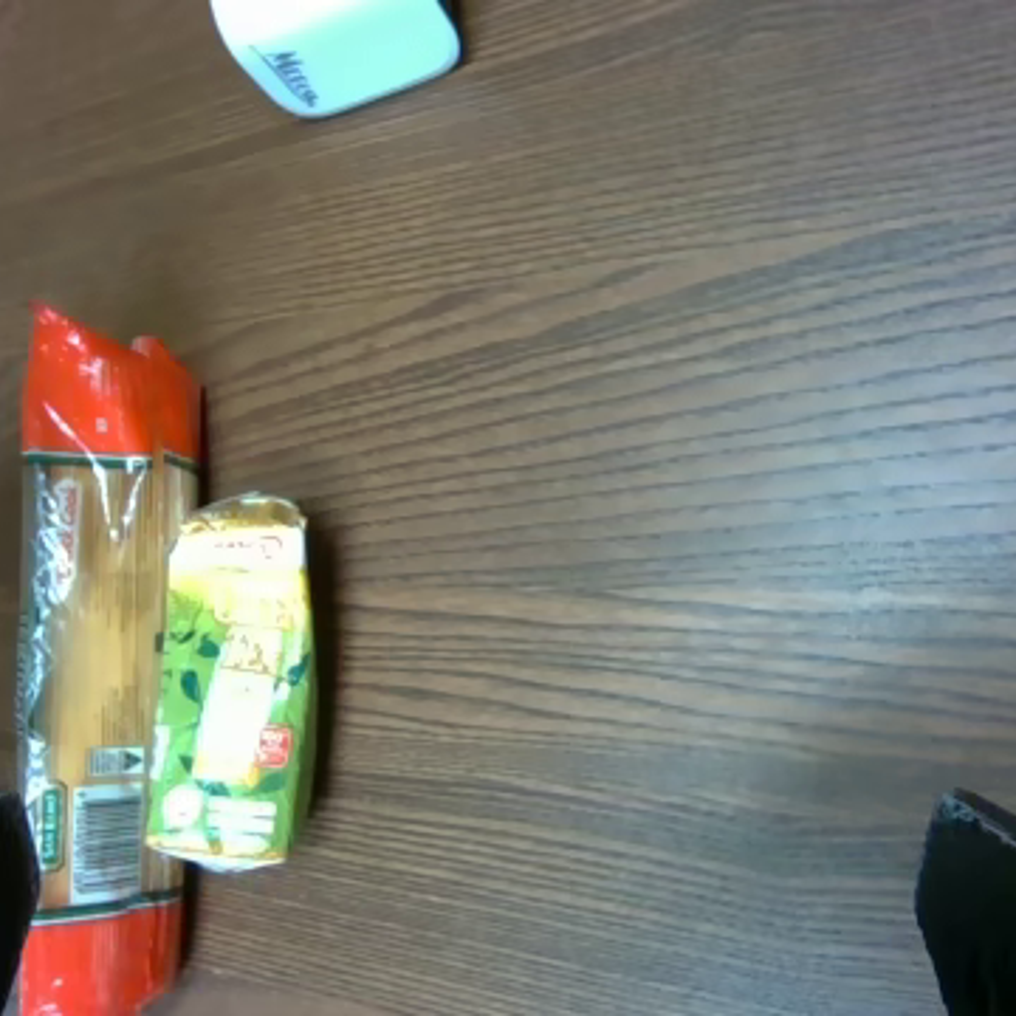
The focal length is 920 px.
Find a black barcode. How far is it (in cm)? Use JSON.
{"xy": [105, 805], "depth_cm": 35.6}
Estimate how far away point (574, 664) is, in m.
0.33
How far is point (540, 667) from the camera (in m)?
0.34
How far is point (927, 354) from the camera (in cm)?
29.3
